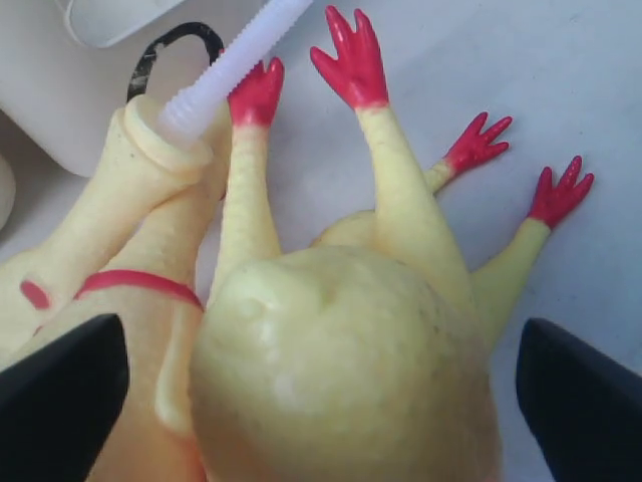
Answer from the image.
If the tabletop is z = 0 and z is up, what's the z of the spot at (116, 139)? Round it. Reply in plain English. Measured up from the tabletop, the spot at (116, 139) is at 10cm.
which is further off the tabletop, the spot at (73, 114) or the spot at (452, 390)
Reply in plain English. Of the spot at (73, 114) and the spot at (452, 390), the spot at (452, 390) is higher.
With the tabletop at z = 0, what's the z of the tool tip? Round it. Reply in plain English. The fingertips are 12cm off the tabletop.
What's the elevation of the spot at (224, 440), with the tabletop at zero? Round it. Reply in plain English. Relative to the tabletop, the height of the spot at (224, 440) is 12cm.
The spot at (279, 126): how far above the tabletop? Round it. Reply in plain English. Relative to the tabletop, the height of the spot at (279, 126) is 0cm.
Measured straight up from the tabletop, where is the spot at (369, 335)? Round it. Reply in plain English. Measured up from the tabletop, the spot at (369, 335) is at 14cm.
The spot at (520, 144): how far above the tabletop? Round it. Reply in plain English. The spot at (520, 144) is 0cm above the tabletop.
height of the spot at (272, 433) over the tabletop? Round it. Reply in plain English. The spot at (272, 433) is 13cm above the tabletop.
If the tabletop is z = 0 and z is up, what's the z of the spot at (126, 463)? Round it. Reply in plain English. The spot at (126, 463) is 10cm above the tabletop.
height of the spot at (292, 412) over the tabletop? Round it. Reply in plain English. Measured up from the tabletop, the spot at (292, 412) is at 13cm.
